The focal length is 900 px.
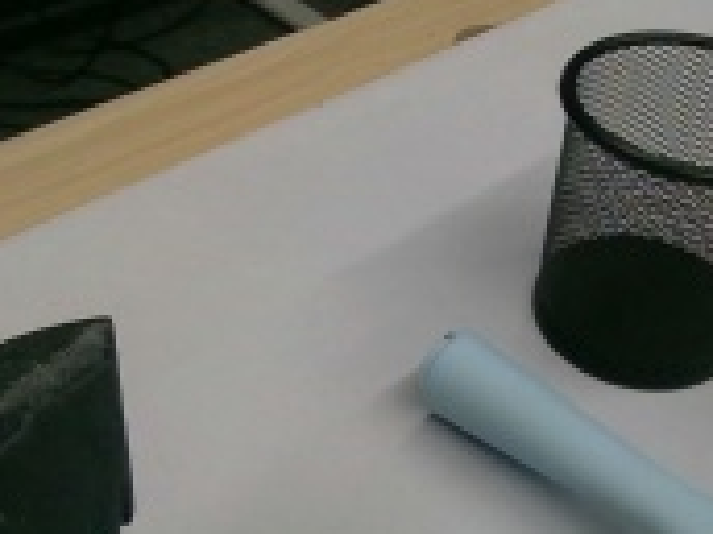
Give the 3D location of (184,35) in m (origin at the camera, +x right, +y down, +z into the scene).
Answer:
(-0.346, -0.476, 1.925)

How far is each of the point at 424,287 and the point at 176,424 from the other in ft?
0.360

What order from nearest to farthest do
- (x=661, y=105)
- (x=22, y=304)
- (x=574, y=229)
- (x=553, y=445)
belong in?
(x=553, y=445)
(x=574, y=229)
(x=661, y=105)
(x=22, y=304)

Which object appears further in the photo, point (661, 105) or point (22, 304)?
point (22, 304)

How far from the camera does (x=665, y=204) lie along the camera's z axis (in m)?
0.266

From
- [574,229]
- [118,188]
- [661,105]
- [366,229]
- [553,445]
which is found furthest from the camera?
[118,188]

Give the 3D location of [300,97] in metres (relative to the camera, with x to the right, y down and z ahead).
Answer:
(-0.029, -0.093, 0.507)

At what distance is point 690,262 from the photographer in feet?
0.922

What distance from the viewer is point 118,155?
18.29 inches

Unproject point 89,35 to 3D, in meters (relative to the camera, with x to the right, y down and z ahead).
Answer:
(-0.531, -0.467, 1.911)

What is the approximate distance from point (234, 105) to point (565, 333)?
24.9 centimetres

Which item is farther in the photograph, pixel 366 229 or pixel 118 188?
pixel 118 188

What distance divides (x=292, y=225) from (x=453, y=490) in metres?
0.146

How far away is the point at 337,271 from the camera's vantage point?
36.8 cm

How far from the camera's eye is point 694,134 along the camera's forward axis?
33.0cm

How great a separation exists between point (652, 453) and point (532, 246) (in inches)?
4.43

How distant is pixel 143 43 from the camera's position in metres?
1.892

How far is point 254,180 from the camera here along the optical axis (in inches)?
16.30

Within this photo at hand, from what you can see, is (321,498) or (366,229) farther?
(366,229)

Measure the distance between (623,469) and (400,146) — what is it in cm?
21.9

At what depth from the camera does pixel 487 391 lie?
11.20 inches

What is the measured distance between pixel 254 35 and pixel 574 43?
1500 mm

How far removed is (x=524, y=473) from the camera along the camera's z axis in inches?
11.54
